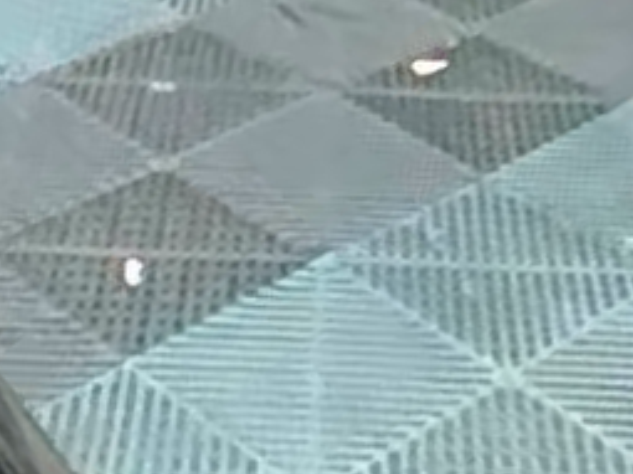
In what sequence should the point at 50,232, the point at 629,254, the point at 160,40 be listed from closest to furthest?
the point at 629,254 < the point at 50,232 < the point at 160,40

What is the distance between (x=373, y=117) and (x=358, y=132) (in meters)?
0.024

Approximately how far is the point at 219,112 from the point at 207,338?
0.311 m

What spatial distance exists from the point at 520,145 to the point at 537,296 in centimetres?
18.3

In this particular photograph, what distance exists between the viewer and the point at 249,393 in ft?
3.900

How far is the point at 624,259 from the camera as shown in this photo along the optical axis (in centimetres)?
129.7

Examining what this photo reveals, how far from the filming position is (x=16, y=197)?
148.4 centimetres

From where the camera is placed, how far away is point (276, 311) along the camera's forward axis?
1.260 metres

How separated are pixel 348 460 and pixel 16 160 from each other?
52.9 cm

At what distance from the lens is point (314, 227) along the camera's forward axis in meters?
1.339

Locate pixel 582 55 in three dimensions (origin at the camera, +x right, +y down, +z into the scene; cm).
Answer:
(22.9, -15.6, 152.1)

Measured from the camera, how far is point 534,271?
1305 millimetres

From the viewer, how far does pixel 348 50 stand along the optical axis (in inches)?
63.13

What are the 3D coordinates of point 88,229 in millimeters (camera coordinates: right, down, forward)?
(-188, -6, 1428)

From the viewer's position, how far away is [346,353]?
1.217 m

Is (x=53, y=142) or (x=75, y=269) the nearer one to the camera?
(x=75, y=269)

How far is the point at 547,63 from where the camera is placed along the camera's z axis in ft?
5.046

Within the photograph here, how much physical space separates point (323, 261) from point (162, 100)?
0.289 metres

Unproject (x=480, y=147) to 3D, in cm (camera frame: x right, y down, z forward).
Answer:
(13.2, -7.2, 141.6)

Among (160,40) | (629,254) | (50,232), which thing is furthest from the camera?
(160,40)

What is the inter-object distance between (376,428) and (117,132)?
453 millimetres
